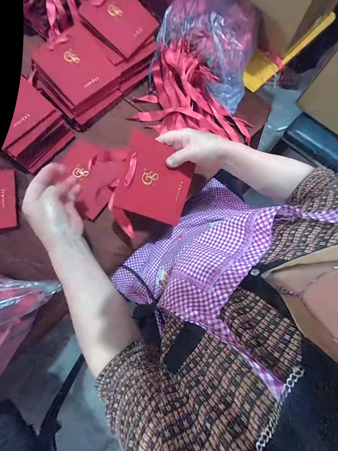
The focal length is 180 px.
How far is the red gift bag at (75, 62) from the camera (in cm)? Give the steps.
Opposite edges: (43, 44), (91, 106)
Actual size: about 18.9 cm
Apparent size = sqrt((91 - 43)^2 + (106 - 44)^2) = 78 px
Distance from the camera = focal length * actual size / apparent size = 180 * 18.9 / 78 = 43.6 cm
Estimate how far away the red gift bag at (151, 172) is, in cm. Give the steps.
Opposite edges: (165, 144), (142, 216)
Actual size: about 14.6 cm
Apparent size = sqrt((165 - 142)^2 + (216 - 144)^2) = 76 px
Distance from the camera = focal length * actual size / apparent size = 180 * 14.6 / 76 = 34.6 cm
